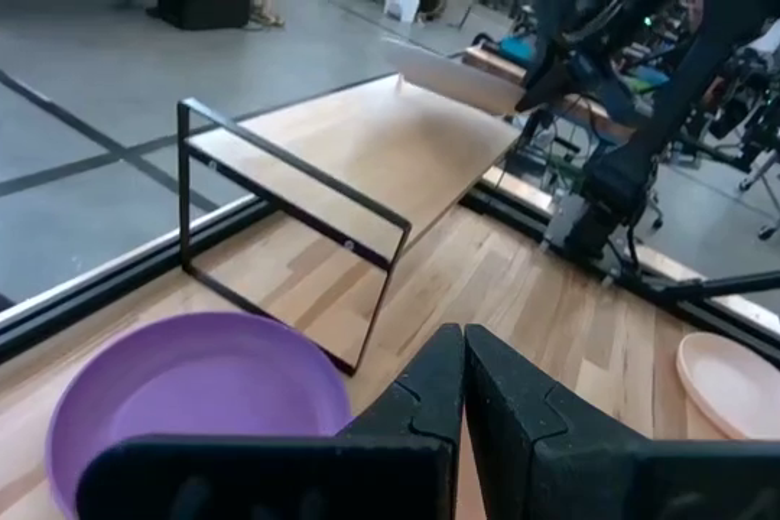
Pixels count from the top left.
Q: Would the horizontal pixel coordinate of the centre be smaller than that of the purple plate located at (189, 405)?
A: No.
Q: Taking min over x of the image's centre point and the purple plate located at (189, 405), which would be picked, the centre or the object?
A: The object.
